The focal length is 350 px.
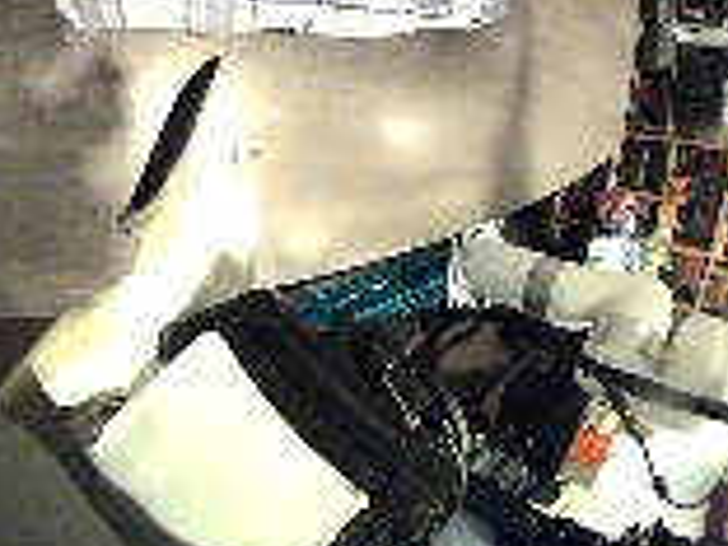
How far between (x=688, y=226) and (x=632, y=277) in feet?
7.308

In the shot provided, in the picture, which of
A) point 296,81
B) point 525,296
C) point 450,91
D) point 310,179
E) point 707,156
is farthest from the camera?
point 707,156

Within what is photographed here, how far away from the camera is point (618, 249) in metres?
1.425

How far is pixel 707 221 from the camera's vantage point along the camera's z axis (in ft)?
5.389

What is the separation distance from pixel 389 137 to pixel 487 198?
0.184 metres

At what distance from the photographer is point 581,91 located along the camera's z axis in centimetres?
48.9

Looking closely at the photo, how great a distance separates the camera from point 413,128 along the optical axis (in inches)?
11.74

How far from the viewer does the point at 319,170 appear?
0.262 meters

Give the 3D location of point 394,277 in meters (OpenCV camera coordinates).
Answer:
(0.041, 0.007, 0.503)

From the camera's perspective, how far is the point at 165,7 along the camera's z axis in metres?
0.143

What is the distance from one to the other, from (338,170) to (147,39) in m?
0.164

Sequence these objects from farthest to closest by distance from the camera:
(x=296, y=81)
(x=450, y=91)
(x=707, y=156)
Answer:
(x=707, y=156) → (x=450, y=91) → (x=296, y=81)

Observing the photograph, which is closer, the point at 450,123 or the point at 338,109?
the point at 338,109

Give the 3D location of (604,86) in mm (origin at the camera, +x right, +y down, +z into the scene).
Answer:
(506, -358, 556)

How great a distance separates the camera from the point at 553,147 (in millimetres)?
482

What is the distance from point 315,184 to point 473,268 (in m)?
0.359

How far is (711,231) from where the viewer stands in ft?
5.393

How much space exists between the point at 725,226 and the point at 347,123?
2.436 metres

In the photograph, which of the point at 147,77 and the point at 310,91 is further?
the point at 310,91

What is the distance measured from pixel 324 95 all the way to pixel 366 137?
0.052 metres

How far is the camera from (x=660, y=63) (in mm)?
1537

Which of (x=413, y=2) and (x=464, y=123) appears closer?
(x=413, y=2)

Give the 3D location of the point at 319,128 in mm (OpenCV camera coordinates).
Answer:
(-35, -103, 247)
